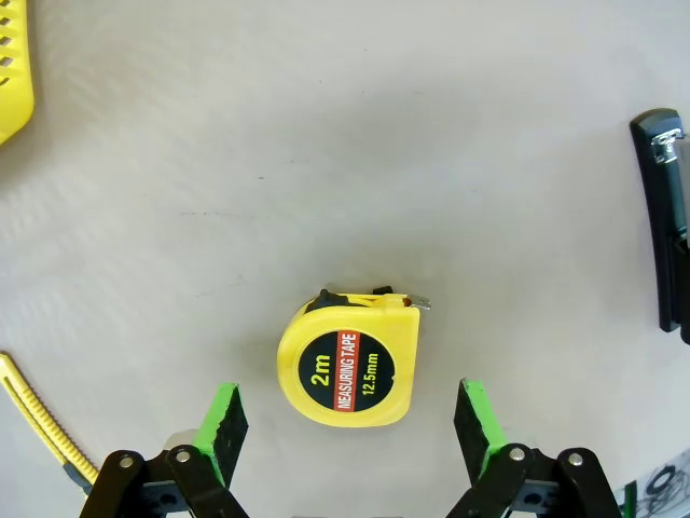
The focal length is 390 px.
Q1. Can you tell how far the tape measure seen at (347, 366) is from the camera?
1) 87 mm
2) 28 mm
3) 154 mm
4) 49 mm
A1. 3

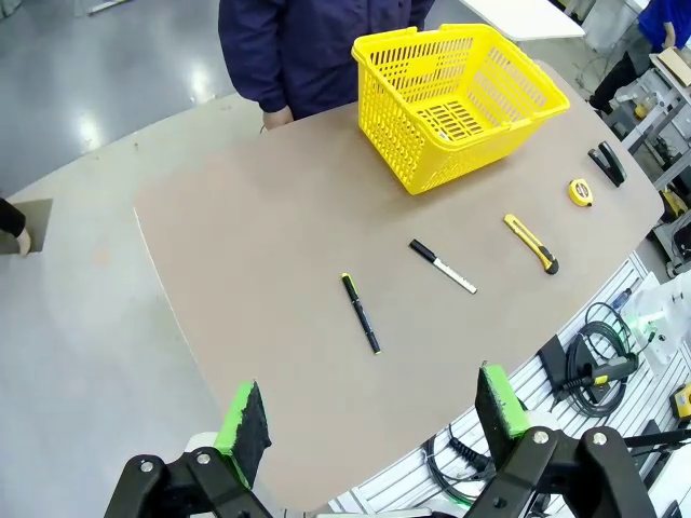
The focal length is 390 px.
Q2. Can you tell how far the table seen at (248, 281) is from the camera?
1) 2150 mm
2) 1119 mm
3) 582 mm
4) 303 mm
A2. 3

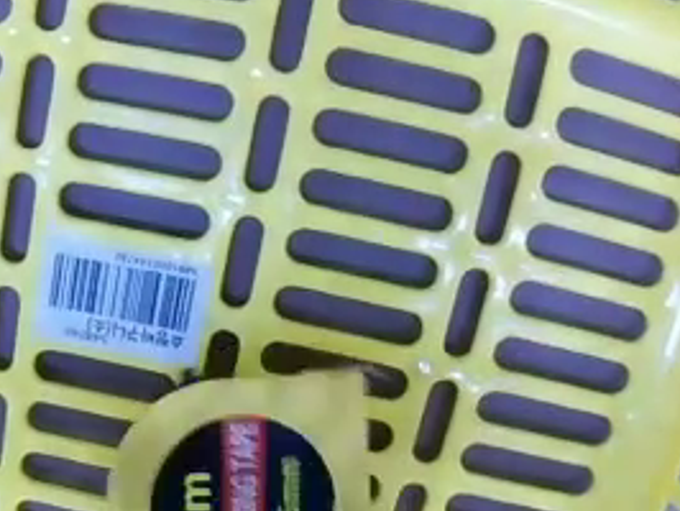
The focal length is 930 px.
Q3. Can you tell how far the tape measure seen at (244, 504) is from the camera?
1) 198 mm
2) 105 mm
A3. 1

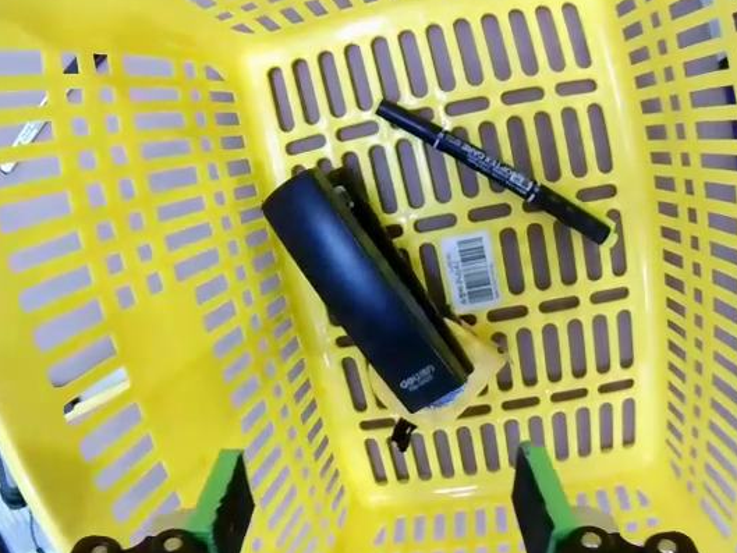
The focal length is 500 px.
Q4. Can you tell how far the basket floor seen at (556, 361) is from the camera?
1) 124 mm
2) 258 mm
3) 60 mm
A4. 2

